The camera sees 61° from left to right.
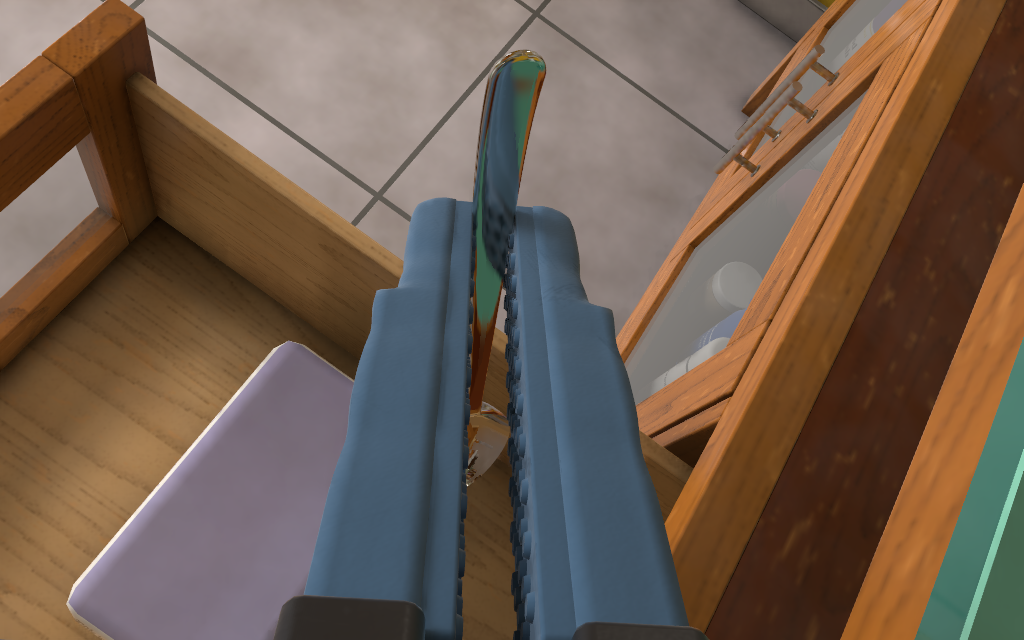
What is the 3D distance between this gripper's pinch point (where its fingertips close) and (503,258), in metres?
0.004

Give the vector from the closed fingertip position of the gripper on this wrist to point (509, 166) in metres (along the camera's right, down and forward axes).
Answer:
(0.004, -0.012, -0.016)

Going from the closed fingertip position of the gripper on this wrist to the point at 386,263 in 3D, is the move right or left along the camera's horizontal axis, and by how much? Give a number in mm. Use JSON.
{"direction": "left", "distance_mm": 61}

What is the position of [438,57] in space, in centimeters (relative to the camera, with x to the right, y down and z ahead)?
(-10.3, -36.8, 121.4)

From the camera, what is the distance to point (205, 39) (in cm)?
112.8

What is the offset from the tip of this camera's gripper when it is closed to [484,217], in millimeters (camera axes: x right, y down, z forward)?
(-1, -4, -9)

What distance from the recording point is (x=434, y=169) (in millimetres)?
1151

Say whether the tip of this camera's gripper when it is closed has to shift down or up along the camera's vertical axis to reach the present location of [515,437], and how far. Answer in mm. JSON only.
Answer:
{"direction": "down", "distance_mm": 30}

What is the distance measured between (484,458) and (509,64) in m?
0.13

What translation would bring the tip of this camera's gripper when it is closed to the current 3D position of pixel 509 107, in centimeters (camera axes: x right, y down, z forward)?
(0.4, -2.0, -2.6)

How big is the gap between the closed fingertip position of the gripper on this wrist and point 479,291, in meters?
0.01

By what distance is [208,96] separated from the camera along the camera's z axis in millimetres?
1102

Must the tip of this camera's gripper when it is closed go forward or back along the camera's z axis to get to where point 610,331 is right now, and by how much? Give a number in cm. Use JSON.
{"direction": "back", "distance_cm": 4.2}

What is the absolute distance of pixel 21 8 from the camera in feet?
3.53

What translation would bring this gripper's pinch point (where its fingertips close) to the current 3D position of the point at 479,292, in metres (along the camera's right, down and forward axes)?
(-0.002, 0.010, 0.003)

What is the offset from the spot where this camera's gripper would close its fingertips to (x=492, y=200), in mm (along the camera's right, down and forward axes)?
(1, -7, -11)

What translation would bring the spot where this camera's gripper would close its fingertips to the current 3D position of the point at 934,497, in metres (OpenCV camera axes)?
(0.114, 0.061, 0.057)

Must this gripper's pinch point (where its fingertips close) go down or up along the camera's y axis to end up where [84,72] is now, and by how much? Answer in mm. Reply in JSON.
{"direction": "up", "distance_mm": 103}
